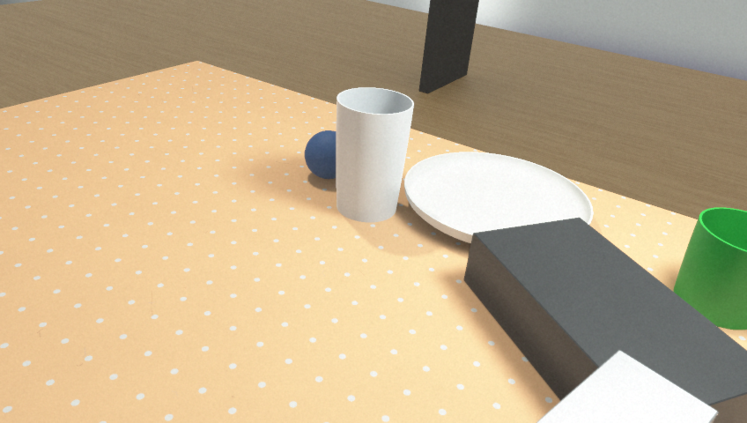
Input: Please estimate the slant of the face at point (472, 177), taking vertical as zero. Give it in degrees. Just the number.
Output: 90
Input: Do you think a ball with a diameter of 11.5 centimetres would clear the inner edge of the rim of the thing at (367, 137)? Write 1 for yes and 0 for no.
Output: 0
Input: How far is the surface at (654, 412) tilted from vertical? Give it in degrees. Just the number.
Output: 90
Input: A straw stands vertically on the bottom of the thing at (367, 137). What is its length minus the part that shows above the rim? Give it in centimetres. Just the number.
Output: 11.7
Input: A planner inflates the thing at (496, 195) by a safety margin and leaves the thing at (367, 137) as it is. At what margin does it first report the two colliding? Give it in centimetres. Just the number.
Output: 0.7
